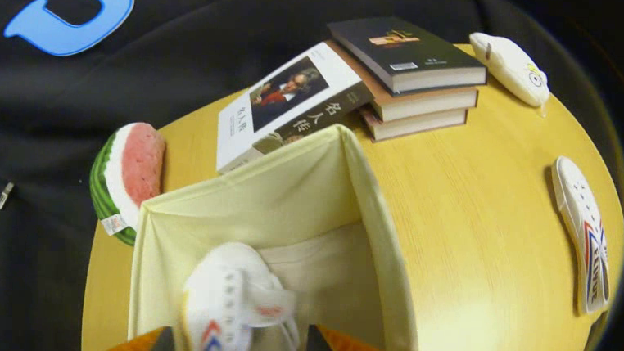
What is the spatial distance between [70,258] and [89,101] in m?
0.64

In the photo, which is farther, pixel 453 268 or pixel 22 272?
pixel 22 272

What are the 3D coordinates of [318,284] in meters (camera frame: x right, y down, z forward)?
(0.013, 0.149, 0.302)

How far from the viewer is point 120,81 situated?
55.9 centimetres

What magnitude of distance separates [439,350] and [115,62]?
91.4 centimetres

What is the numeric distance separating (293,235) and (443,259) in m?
0.19

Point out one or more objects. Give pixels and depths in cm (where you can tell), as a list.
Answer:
- small white plush toy [513, 67]
- wooden table [472, 251]: 27.7 cm
- watermelon-slice toy [128, 178]: 39.1 cm
- open pale-yellow fabric storage box [367, 194]

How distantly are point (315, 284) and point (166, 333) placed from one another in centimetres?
22.0

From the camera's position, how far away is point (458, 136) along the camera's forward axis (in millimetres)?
387

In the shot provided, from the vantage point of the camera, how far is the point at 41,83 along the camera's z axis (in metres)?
0.42

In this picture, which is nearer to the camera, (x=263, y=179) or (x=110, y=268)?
(x=263, y=179)

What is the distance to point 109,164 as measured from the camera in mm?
386

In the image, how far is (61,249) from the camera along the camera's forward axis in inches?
23.32

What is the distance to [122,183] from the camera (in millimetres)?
375

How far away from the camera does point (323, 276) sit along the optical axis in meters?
0.31

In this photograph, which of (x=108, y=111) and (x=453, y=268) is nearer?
(x=453, y=268)

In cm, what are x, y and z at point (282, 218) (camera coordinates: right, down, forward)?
(-3.1, 5.1, 27.7)

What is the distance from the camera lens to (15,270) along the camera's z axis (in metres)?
0.38
